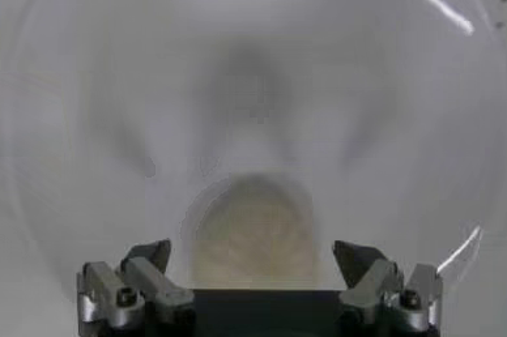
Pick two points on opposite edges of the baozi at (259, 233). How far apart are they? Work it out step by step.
Physical size ≈ 7.9 cm
Edge pixels: (195, 233), (312, 233)
Apparent size = 312 - 195 = 117 px
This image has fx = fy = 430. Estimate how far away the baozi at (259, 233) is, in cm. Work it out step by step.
Depth = focal length · physical size / apparent size = 430 · 7.9 / 117 = 29.0 cm
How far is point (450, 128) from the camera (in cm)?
29.7
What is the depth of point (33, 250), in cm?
27.6
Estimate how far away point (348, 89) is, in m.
0.29
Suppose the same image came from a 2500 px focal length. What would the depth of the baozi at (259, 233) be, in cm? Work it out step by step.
Depth = focal length · physical size / apparent size = 2500 · 7.9 / 117 = 168.8 cm
